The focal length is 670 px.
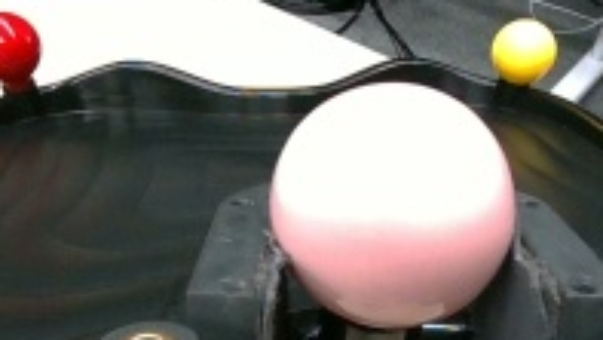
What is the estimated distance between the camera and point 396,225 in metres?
0.079

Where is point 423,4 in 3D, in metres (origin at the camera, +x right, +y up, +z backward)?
(0.349, 0.468, -1.902)

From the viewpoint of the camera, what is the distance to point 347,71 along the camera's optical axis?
1.804 feet

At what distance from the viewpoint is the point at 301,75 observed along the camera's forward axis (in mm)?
546

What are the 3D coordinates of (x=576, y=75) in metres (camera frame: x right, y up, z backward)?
(0.676, 0.232, -1.622)

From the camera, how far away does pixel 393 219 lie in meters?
0.079

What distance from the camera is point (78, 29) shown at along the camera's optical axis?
580mm

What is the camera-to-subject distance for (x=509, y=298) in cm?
8.4

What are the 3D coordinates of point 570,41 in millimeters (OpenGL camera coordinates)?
(727, 345, -1786)

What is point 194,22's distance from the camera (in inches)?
23.40

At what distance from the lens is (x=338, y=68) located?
0.552 meters

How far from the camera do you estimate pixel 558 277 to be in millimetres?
76
